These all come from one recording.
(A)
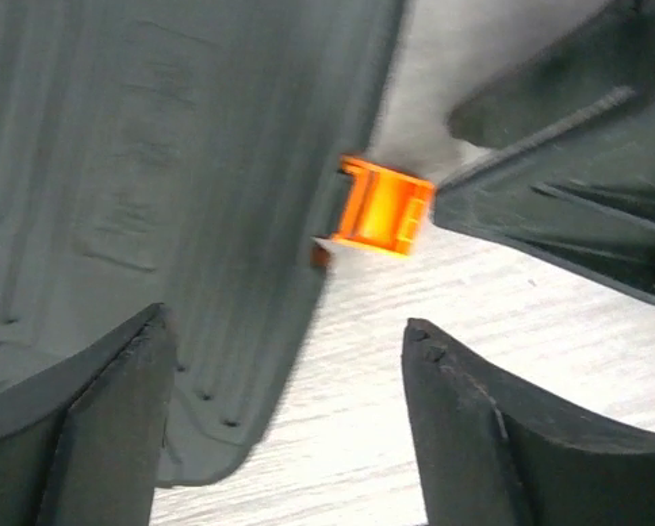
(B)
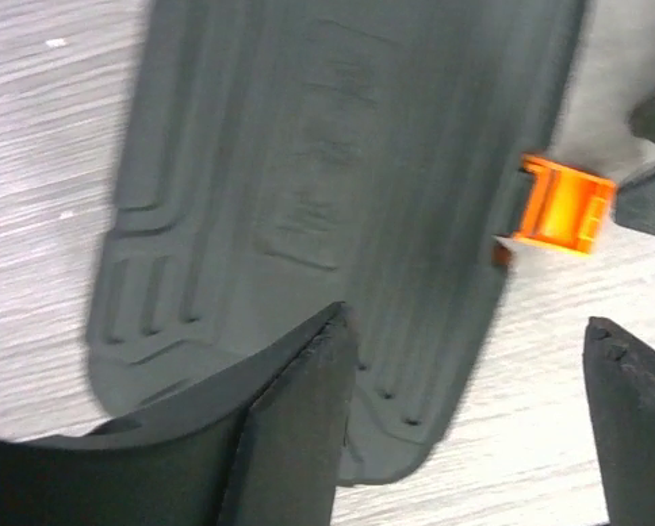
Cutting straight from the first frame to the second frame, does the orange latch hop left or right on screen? right
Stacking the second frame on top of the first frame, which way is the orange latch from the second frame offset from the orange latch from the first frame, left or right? right
